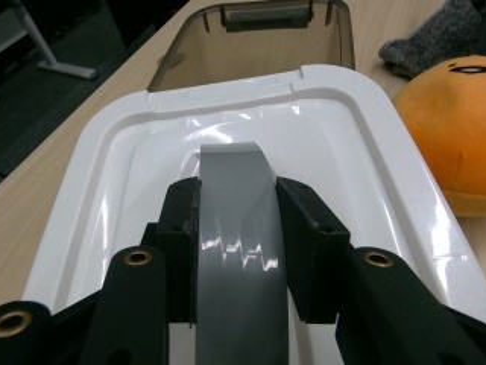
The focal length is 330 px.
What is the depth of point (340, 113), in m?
0.191
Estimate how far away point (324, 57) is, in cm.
36.0
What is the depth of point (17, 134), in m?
1.689
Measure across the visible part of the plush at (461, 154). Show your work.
Physical span ~ 13.0 cm
Edges: (461, 58), (461, 215)
Apparent span = 215 - 58 = 157 px
